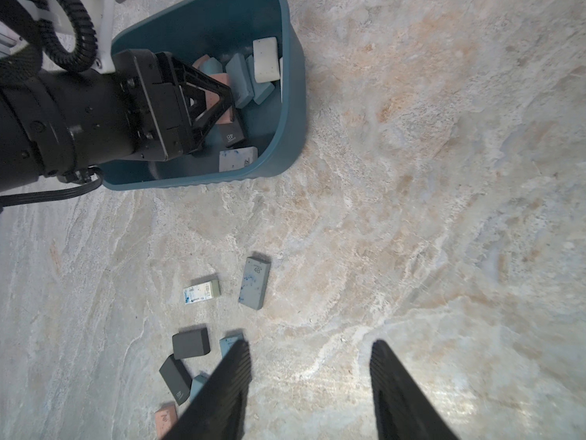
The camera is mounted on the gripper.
Viewed through the wrist-mounted camera, the white-sleeved eraser at x=264, y=46 is displaced vertically from the gripper's boresight by 102 millimeters up.
Viewed through the wrist-mounted camera, the blue eraser at x=236, y=68 is displaced vertically from the gripper's boresight by 83 millimeters up.
The fingertips would draw level with the grey eraser at x=257, y=269 after a forward move of 146 millimeters.
The forward distance from the fingertips along the gripper's pointing direction to the white-sleeved eraser at x=264, y=46 is 244 millimeters.
Laterally, the grey eraser at x=257, y=269 lies away from the gripper tips by 57 millimeters left.
In the gripper's forward direction, the gap from the tips to the blue eraser at x=236, y=68 measures 240 millimeters.
To be in line with the white-sleeved eraser at x=264, y=46, the fingertips should slide 51 millimeters left.
